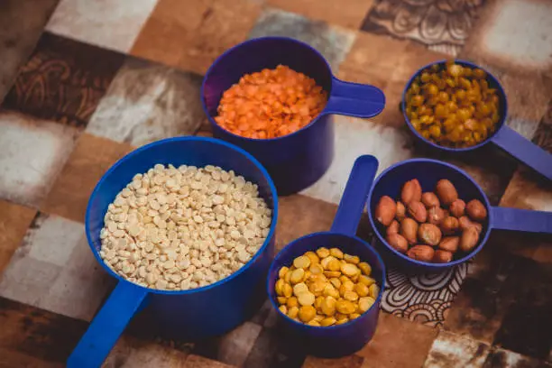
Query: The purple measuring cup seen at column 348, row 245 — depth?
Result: 51.1 cm.
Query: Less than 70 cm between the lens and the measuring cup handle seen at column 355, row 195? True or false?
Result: True.
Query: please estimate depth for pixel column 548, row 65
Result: 58.8 cm.
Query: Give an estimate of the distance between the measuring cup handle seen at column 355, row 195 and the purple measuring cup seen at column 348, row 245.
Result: 2.7 cm.
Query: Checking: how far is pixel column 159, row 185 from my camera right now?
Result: 52.6 cm.
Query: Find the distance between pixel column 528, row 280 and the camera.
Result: 52.6 cm.
